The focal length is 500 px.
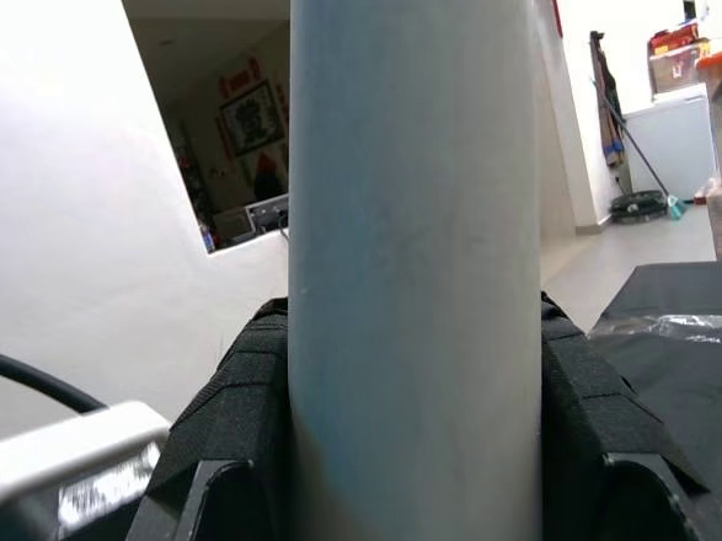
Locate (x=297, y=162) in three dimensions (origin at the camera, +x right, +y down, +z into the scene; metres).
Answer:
(-0.009, -0.015, 0.068)

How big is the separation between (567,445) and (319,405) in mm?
32

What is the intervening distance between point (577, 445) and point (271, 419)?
3.8 cm

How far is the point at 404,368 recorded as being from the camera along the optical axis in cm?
6.0

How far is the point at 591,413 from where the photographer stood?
0.06m

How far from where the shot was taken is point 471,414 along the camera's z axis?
6.2 cm

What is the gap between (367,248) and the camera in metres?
0.06

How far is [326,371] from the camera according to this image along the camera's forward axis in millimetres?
64

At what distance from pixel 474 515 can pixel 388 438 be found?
0.01 metres

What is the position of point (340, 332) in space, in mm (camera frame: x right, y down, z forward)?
(-3, 8, 63)

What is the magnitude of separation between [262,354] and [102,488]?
0.07m

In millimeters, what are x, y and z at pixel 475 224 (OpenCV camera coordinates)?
(14, -6, 60)

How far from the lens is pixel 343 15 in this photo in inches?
2.38

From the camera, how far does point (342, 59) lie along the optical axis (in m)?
0.06

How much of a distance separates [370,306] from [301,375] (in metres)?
0.01

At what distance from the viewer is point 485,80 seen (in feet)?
0.20

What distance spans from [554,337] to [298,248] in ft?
0.13

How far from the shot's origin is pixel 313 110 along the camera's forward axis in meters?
0.06
